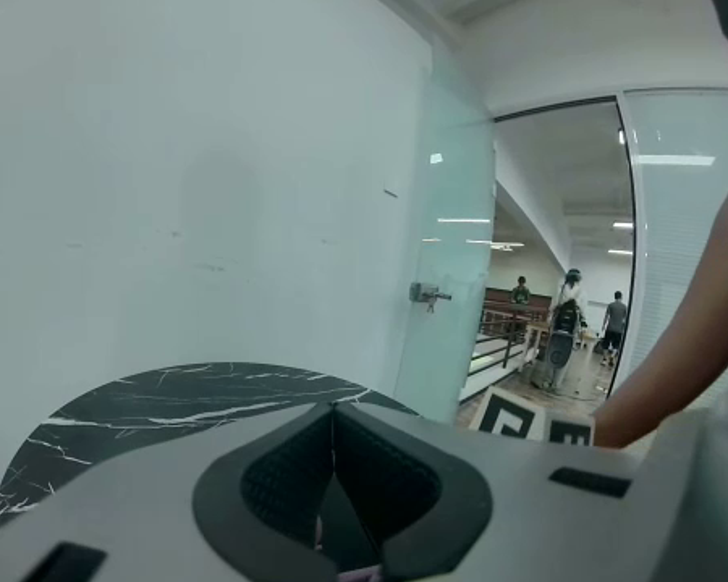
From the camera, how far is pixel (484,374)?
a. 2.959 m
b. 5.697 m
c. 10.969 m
a

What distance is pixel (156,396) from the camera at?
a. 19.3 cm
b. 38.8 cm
b

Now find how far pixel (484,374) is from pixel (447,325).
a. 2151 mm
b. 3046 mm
a

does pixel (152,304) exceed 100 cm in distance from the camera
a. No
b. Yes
a

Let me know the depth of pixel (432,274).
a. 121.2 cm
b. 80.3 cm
a

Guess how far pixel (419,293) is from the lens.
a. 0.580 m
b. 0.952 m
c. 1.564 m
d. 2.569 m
b

